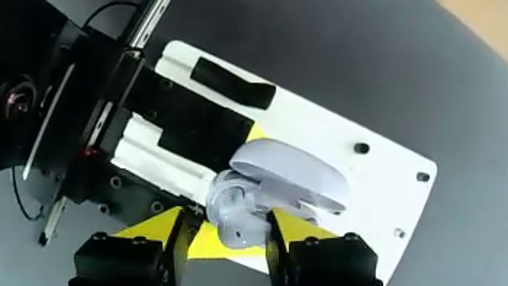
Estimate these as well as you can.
**Question:** What's the grasp width for the lid seen at <317, 183>, in cm? Digits only.
**Answer:** 1.4

